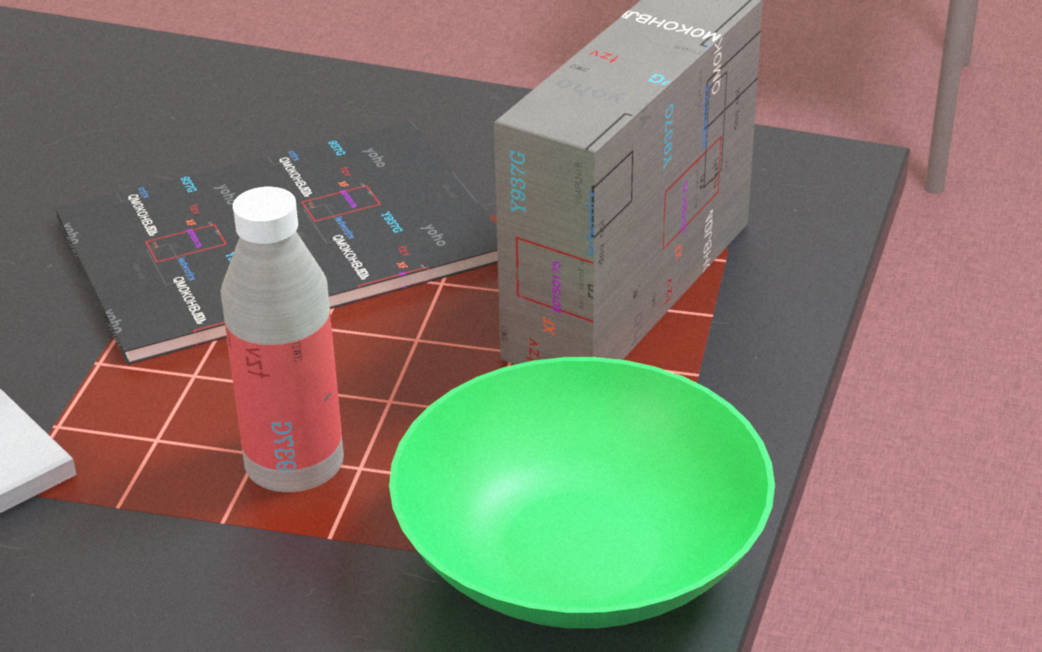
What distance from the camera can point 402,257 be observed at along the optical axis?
3.700 ft

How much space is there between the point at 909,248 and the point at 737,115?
4.865 feet

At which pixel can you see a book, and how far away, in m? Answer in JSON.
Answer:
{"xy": [348, 218], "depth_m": 1.163}

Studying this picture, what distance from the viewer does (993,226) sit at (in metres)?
2.564

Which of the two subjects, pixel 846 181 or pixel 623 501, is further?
pixel 846 181

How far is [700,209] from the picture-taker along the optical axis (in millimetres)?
1092

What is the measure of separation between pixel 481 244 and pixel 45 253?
0.891 ft

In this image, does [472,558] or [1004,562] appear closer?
[472,558]

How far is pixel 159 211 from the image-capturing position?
3.849 feet

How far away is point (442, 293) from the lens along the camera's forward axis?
111.5cm

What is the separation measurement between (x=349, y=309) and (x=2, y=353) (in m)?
0.201

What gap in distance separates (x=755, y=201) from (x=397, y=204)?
0.748 feet

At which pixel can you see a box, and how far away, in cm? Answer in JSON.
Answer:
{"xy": [624, 178], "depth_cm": 98.5}

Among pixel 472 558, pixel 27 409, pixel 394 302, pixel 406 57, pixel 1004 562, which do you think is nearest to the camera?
pixel 472 558

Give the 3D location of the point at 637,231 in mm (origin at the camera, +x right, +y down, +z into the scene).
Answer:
(64, -51, 1022)

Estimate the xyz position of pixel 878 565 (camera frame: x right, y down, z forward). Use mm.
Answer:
(390, 261, 2037)

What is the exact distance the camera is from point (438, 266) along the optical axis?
3.679 ft

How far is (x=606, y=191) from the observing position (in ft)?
3.183

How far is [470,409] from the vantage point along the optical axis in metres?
0.965
